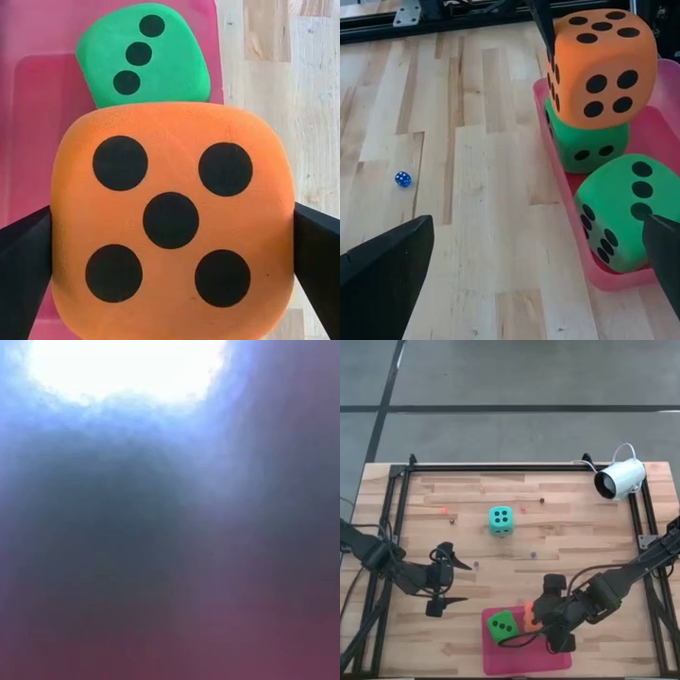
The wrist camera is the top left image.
Query: What planar move lines the claw up with the orange die at (x=169, y=247), no forward motion?
Result: 0.4 cm left, 0.1 cm down
